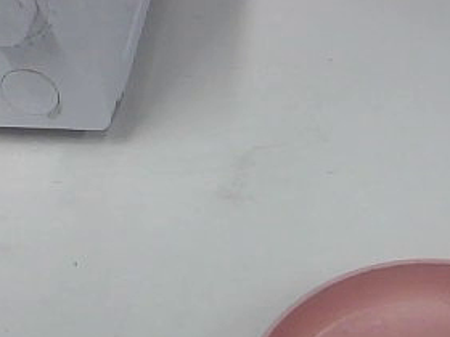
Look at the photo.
Looking at the picture, what's the actual width of the round button at (28, 92)? Reply in plain English. Answer: Best guess: 3.6 centimeters.
What distance is the round button at (28, 92) from the camera at? Reply in plain English. Answer: It's 50.4 centimeters away.
